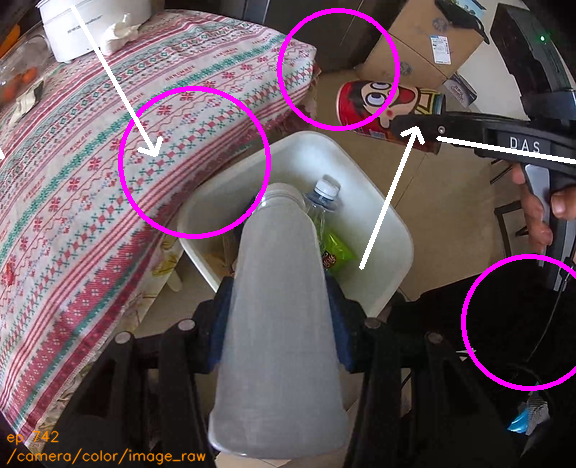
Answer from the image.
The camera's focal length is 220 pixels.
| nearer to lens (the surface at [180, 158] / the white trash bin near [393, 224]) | the surface at [180, 158] |
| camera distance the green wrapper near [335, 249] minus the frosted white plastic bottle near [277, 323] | 267 mm |
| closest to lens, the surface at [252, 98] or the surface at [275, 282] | the surface at [275, 282] |
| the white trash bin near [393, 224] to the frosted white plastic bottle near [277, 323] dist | 241 mm |
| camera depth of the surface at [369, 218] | 294 mm |
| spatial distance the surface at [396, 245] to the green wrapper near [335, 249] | 104 mm |
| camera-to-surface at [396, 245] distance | 270 mm |
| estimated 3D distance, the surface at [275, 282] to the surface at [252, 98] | 180 mm |
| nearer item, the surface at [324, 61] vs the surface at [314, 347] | the surface at [314, 347] |
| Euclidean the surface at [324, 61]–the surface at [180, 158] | 764 mm |
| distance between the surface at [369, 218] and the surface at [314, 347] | 255 mm |
